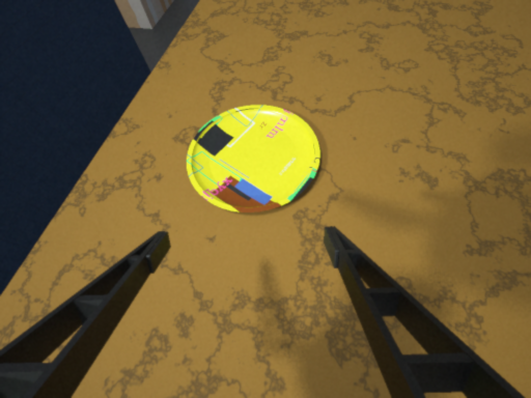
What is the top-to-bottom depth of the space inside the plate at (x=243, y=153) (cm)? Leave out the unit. 0.8
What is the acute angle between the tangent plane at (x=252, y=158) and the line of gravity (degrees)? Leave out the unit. 90
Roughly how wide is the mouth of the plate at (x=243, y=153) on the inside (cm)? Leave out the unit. 12.2
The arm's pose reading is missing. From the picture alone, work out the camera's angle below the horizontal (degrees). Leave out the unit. 62
